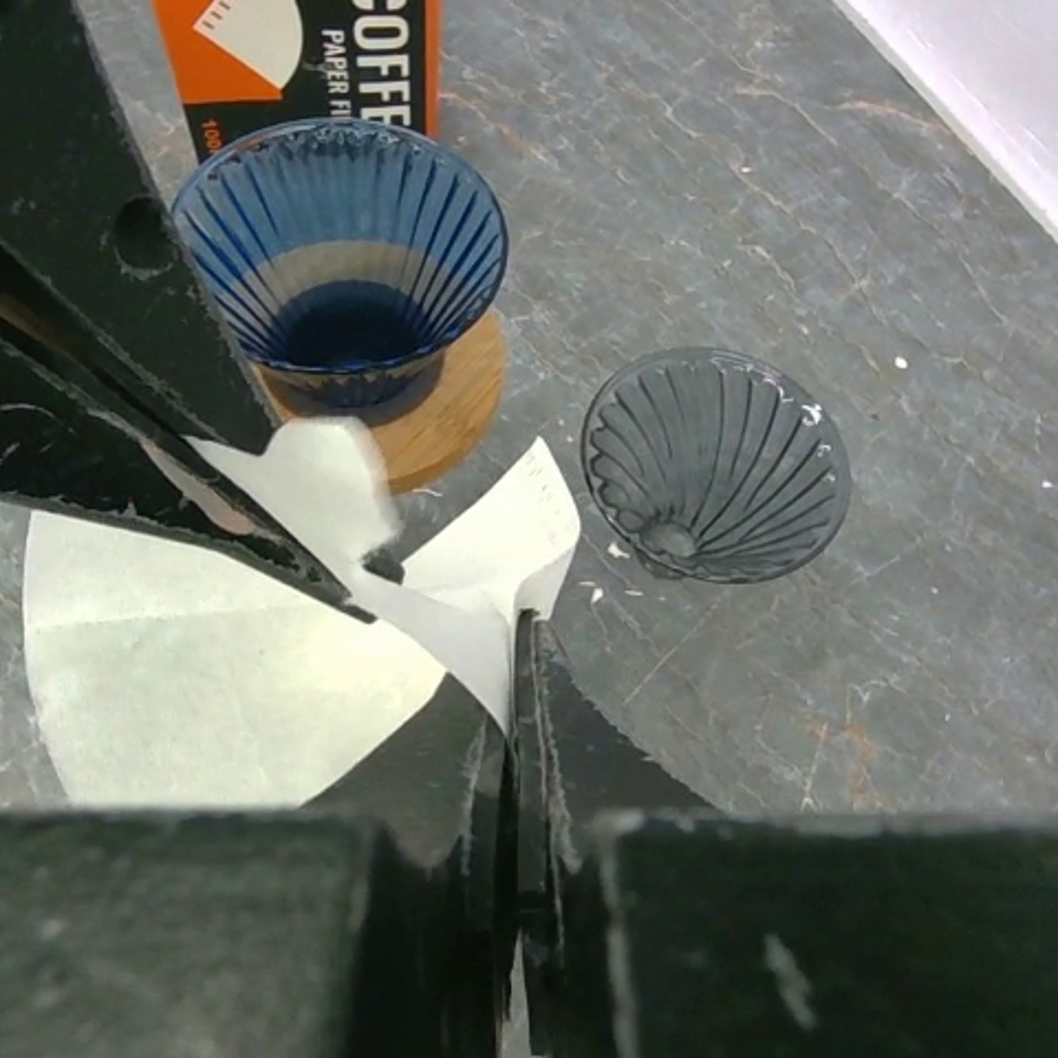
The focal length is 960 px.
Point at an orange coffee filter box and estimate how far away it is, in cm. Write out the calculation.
Position in the image: (278, 60)
Endpoints: (177, 80), (435, 80)
Size in pixels = 435 - 177 = 258 px
Real size: about 13.3 cm
Depth = focal length * real size / size in pixels = 960 * 13.3 / 258 = 49.5 cm
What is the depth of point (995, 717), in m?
0.431
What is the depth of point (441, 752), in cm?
9.1
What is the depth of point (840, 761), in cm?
41.5
